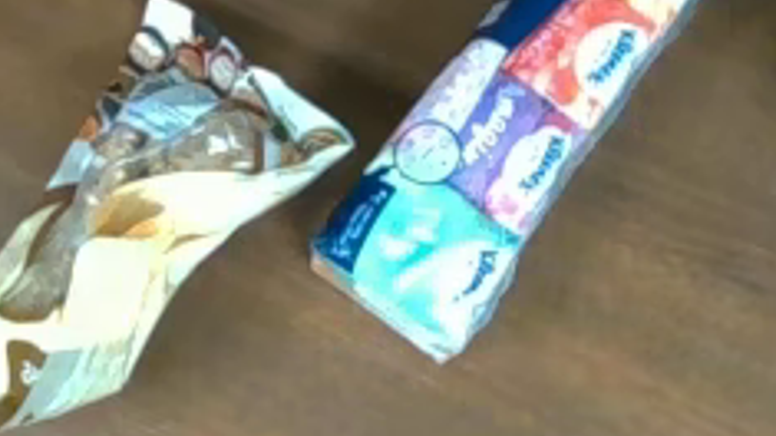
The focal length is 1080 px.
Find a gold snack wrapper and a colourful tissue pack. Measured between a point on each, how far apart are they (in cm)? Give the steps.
Gold snack wrapper: at (206, 143), depth ≈ 43.2 cm
Colourful tissue pack: at (417, 246), depth ≈ 41.9 cm
Offset in the image plane ≈ 9.3 cm
Depth offset = 43.2 - 41.9 = 1.3 cm
Distance = √(offset in the image plane² + depth offset²) = √(9.3² + 1.3²) = 9.4 cm
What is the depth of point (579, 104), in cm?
43.7
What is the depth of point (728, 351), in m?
0.477
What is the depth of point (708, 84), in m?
0.504
